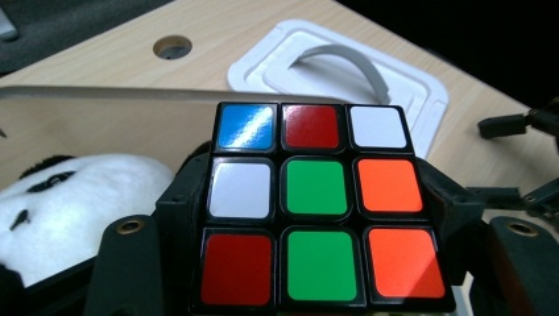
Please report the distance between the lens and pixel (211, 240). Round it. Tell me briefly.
It's about 3 inches away.
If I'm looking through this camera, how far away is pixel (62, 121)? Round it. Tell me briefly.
Looks like 6 inches.
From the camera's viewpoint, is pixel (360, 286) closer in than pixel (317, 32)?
Yes.
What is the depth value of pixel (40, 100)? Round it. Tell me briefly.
Estimated at 6 inches.
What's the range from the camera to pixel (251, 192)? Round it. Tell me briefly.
Roughly 3 inches from the viewpoint.
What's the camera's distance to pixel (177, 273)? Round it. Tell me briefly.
Its depth is about 3 inches.
